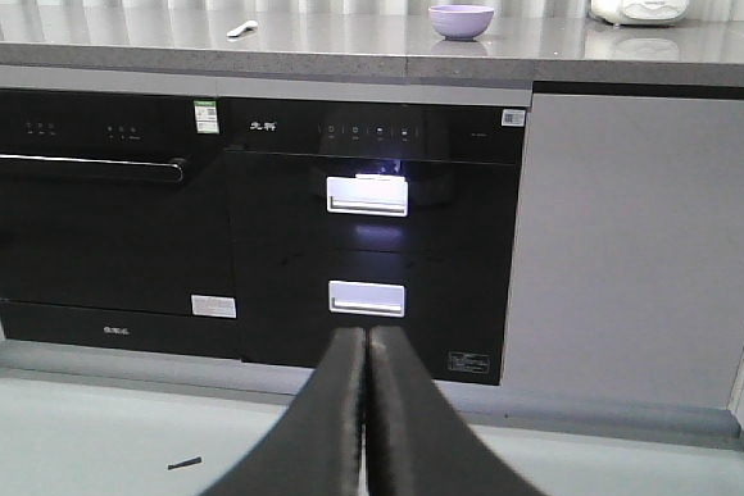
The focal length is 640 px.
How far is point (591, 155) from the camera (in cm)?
116.5
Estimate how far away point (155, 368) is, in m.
1.553
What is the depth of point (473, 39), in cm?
129.5
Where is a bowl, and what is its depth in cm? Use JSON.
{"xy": [453, 21], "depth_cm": 124.7}
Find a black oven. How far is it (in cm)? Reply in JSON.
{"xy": [96, 191], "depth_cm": 134.8}
